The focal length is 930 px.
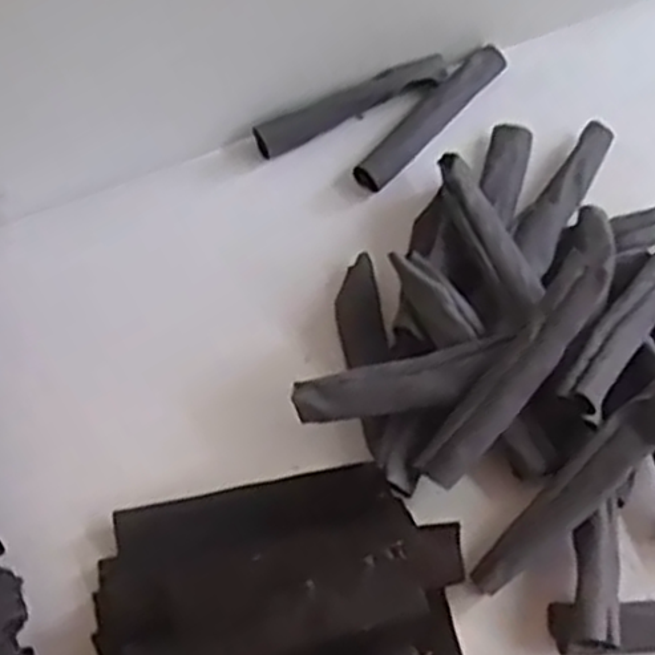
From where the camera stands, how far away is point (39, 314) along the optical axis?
74.1cm

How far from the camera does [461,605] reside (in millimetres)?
638

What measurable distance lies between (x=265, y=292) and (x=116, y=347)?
12.6cm

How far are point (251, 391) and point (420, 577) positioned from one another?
200 mm

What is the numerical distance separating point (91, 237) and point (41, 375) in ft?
0.40

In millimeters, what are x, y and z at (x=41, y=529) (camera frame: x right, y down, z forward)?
(-202, 143, 668)

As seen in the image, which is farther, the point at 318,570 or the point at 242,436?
the point at 242,436

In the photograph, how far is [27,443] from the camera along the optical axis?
2.294ft

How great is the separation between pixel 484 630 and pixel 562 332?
0.21 m

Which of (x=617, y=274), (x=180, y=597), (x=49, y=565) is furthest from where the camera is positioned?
(x=617, y=274)

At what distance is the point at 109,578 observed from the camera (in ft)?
2.10

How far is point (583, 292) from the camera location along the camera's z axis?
0.64 meters

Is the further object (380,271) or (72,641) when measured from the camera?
(380,271)

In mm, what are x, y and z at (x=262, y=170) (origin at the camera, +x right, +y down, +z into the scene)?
(-57, -137, 807)

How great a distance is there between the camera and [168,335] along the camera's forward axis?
0.74m

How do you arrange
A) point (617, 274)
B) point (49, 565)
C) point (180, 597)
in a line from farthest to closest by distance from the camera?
point (617, 274) → point (49, 565) → point (180, 597)

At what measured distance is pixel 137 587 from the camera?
61.2 cm

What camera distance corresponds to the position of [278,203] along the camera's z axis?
792 mm

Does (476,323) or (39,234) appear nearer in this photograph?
(476,323)

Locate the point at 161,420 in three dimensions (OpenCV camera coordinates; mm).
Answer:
(-127, 71, 716)

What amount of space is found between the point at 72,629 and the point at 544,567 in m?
0.32

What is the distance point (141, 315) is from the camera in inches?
29.52

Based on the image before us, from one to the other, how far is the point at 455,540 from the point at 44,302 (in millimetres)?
371
